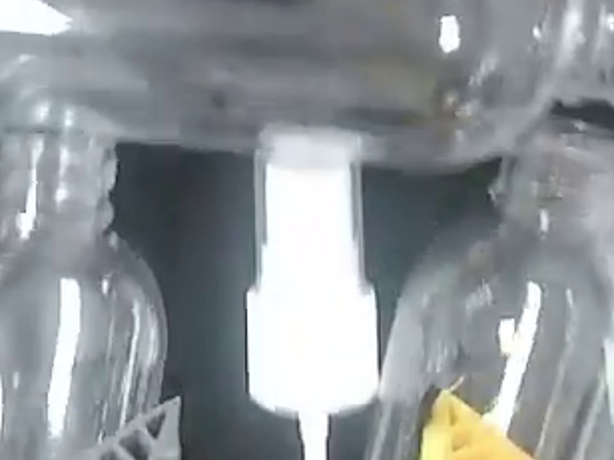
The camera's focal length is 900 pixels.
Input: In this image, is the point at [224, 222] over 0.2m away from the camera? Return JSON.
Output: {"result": false}
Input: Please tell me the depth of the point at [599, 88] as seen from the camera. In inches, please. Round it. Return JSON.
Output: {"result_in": 5}
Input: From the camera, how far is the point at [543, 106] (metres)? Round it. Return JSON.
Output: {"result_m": 0.13}
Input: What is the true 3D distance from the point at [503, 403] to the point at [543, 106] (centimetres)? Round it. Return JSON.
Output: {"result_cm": 4}
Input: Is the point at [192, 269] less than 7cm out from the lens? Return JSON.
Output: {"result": false}
